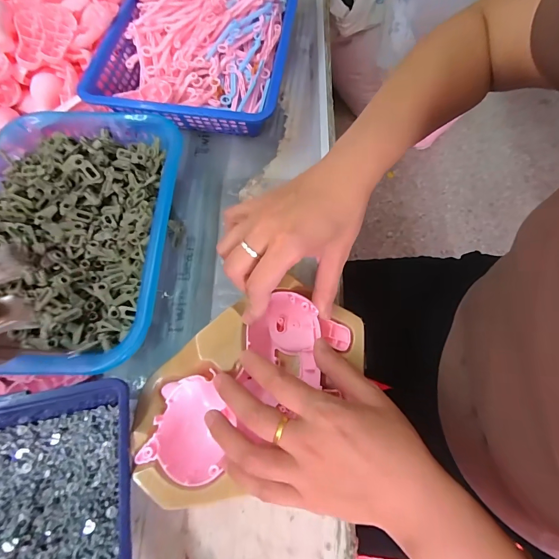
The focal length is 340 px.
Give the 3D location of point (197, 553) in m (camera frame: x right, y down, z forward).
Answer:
(-0.061, 0.210, 0.289)

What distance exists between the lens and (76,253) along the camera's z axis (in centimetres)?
33.4

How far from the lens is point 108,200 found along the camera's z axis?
360 mm

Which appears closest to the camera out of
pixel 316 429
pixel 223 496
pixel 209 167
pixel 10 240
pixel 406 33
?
pixel 316 429

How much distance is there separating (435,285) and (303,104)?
1.117 ft

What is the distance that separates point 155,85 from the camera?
383 mm

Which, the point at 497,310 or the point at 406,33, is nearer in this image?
the point at 497,310

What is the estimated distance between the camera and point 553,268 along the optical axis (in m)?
0.208

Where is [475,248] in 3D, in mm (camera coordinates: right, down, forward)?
(663, -110, 1071)

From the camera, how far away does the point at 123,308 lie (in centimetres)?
31.9

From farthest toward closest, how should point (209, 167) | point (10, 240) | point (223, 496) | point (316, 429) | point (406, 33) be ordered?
point (406, 33) > point (209, 167) > point (10, 240) > point (223, 496) > point (316, 429)

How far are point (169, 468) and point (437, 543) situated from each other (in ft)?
0.594

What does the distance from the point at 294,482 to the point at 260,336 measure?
114 millimetres

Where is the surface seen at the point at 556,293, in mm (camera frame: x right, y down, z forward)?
(182, 8, 207)

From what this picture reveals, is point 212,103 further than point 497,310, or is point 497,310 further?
point 212,103

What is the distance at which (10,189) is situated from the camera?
1.054 feet

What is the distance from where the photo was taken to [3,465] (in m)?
0.292

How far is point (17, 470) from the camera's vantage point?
0.291 m

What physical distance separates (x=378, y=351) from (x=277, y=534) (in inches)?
12.12

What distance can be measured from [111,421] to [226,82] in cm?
39.1

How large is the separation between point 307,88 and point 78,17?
0.922 feet

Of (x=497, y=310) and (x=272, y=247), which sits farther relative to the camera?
(x=497, y=310)

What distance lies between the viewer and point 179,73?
1.320 ft
